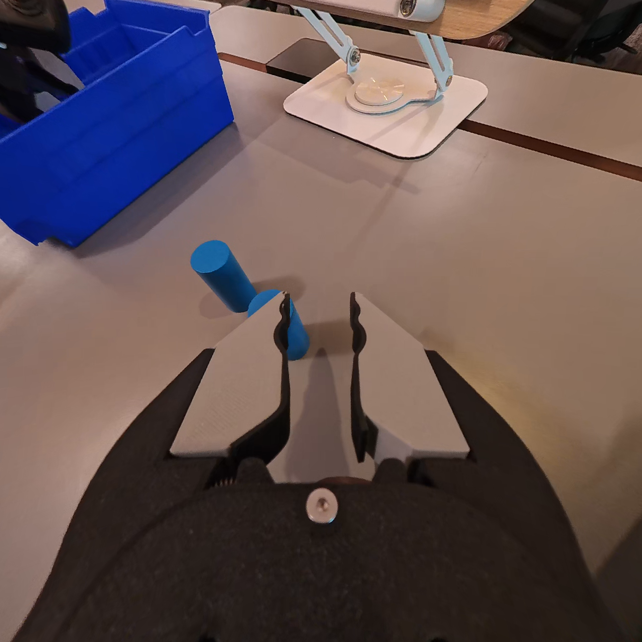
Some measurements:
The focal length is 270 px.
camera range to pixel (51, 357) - 24.4 cm
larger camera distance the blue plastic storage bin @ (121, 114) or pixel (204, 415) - the blue plastic storage bin @ (121, 114)
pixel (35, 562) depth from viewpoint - 17.6 cm
